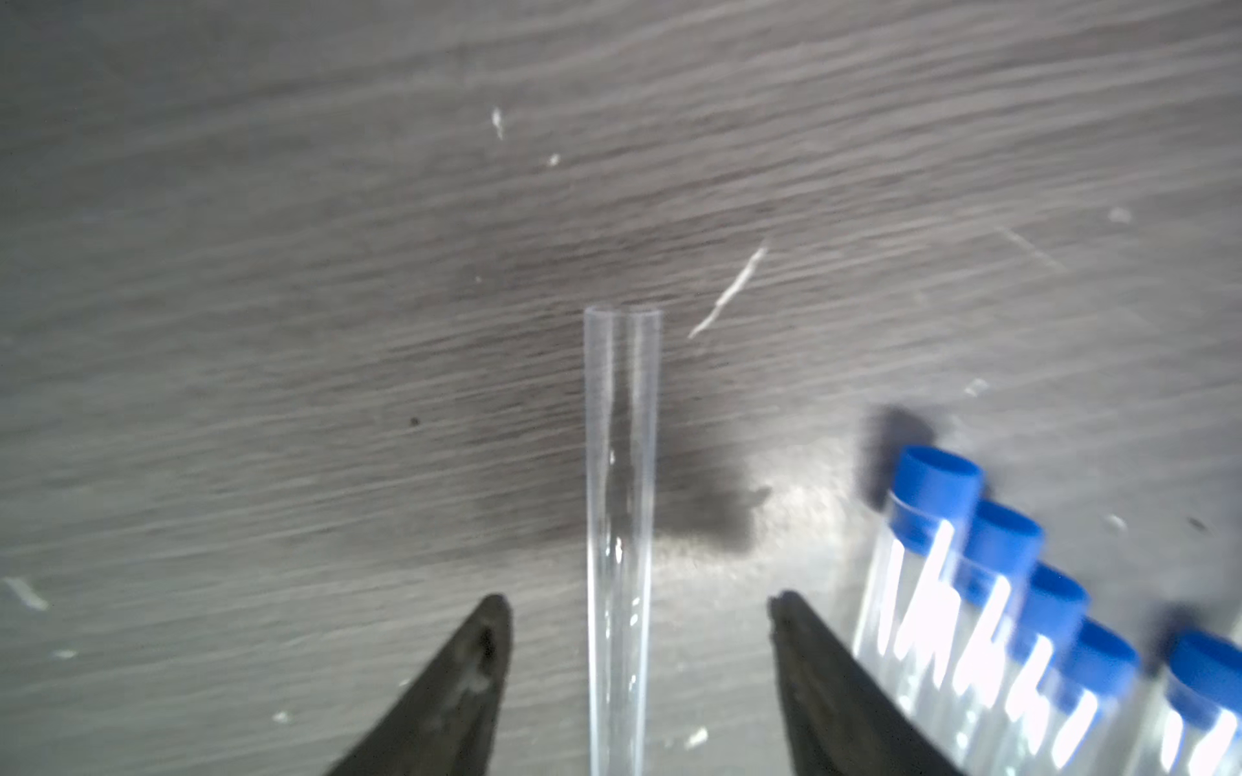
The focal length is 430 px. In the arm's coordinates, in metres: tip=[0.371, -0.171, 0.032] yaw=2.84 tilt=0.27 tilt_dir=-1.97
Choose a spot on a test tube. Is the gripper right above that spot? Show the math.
Test tube: at (618, 332)
Where the gripper would land: (625, 581)
Gap right in the image ≈ -0.001 m
Gap up in the image ≈ 0.058 m
Image right, in the arm's axes = (cos(yaw), sin(yaw)) = (cos(2.84), sin(2.84)) = (-0.955, 0.297)
Image up, in the arm's axes = (-sin(yaw), cos(yaw)) = (-0.297, -0.955)
Move = gap right × image right + gap up × image up = -0.001 × (-0.955, 0.297) + 0.058 × (-0.297, -0.955) = (-0.016, -0.056) m
Goal = tip + move = (0.371, -0.171) + (-0.016, -0.056) = (0.355, -0.227) m
Length of the move = √((-0.016)² + (-0.056)²) = 0.058 m
Lined up (within 0.02 m)? 0.058 ≥ 0.02, so no
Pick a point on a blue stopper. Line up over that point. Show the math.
Blue stopper: at (938, 483)
Where the gripper would land: (625, 581)
Gap right in the image ≈ 0.065 m
Gap up in the image ≈ 0.029 m
Image right, in the arm's axes = (cos(yaw), sin(yaw)) = (cos(2.84), sin(2.84)) = (-0.955, 0.297)
Image up, in the arm's axes = (-sin(yaw), cos(yaw)) = (-0.297, -0.955)
Move = gap right × image right + gap up × image up = 0.065 × (-0.955, 0.297) + 0.029 × (-0.297, -0.955) = (-0.071, -0.008) m
Goal = tip + move = (0.371, -0.171) + (-0.071, -0.008) = (0.300, -0.179) m
Length of the move = √((-0.071)² + (-0.008)²) = 0.071 m
Lined up before the move (within 0.02 m)? 0.071 ≥ 0.02, so no
